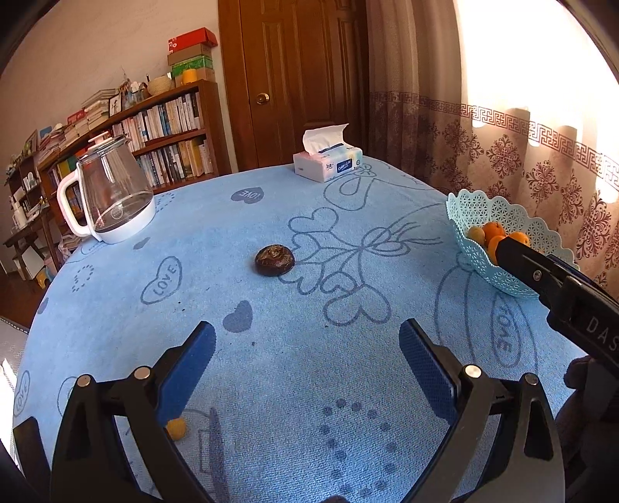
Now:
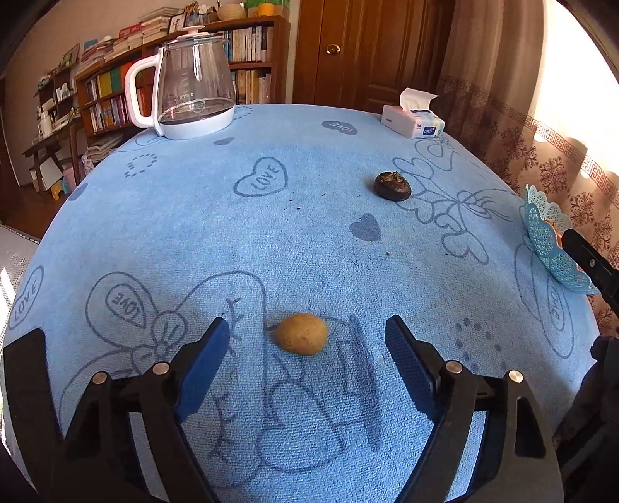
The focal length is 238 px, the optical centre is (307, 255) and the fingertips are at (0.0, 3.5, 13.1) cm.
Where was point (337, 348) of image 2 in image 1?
[198, 435]
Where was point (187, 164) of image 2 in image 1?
[112, 275]
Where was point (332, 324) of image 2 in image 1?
[197, 415]
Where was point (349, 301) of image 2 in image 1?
[211, 395]
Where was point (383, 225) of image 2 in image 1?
[257, 310]
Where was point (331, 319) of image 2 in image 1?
[196, 411]
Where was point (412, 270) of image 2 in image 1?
[277, 357]
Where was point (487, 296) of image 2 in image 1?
[379, 365]
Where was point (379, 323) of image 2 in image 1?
[234, 414]
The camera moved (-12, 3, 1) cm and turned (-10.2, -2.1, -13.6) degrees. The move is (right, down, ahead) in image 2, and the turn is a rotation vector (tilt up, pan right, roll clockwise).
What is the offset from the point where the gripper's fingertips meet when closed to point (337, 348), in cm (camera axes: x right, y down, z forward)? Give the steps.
Match in image 1: (198, 435)
Lens distortion: too large to triangulate
Depth by eye ≈ 13.7 cm
Right of the camera ≈ 1.9 cm
Down from the camera ≈ 5.7 cm
From the fingertips = (right, down, depth) - fingertips = (1.9, 5.7, 13.7) - (0.0, 3.5, 13.1) = (1.9, 2.2, 0.6) cm
Between the fingers? no
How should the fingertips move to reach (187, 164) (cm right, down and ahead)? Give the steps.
Match in image 1: (112, 275)
Lens distortion: too large to triangulate
Depth by eye ≈ 26.4 cm
Right of the camera ≈ -15.5 cm
Down from the camera ≈ -11.7 cm
From the fingertips = (right, down, depth) - fingertips = (-15.5, -11.7, 26.4) - (0.0, 3.5, 13.1) = (-15.5, -15.2, 13.3) cm
Between the fingers? no
